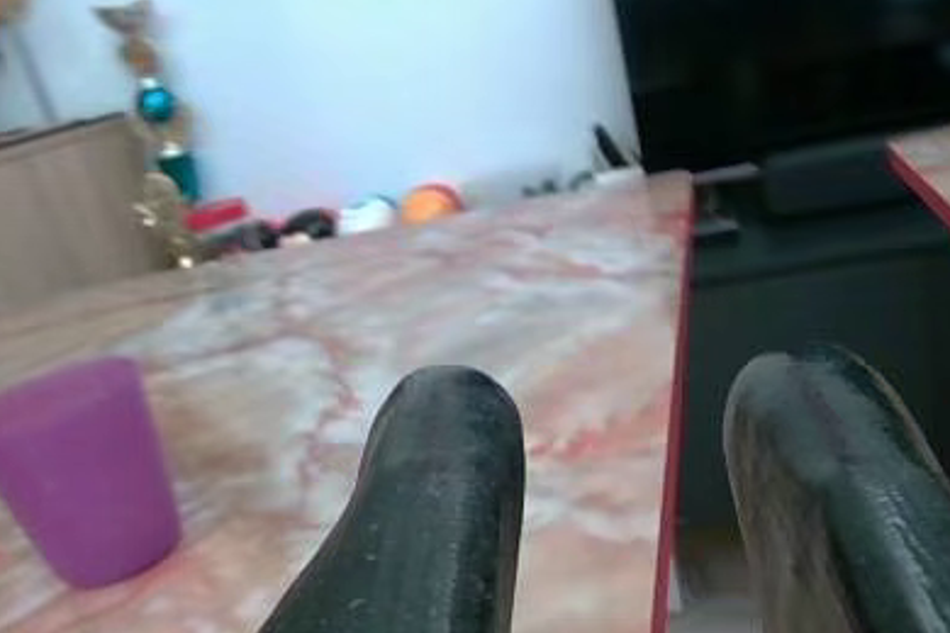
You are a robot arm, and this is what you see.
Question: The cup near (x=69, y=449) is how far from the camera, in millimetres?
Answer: 383 mm

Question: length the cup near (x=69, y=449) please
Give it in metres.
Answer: 0.088 m

